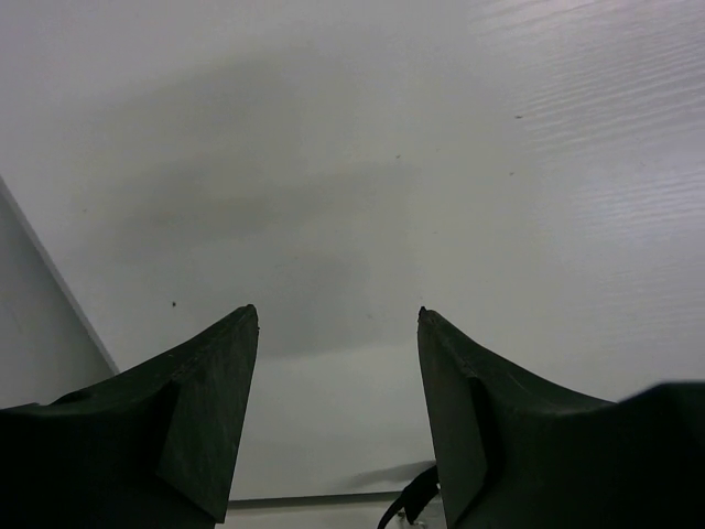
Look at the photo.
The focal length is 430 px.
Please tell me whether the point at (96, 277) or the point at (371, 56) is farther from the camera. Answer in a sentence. The point at (96, 277), it's more distant.
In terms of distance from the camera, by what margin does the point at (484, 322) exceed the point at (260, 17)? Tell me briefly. Approximately 5.1 cm.
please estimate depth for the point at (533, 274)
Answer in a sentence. I'd say 21.0 cm.
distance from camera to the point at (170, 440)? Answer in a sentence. The depth is 7.9 cm.
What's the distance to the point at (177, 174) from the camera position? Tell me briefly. Estimated at 20.9 cm.
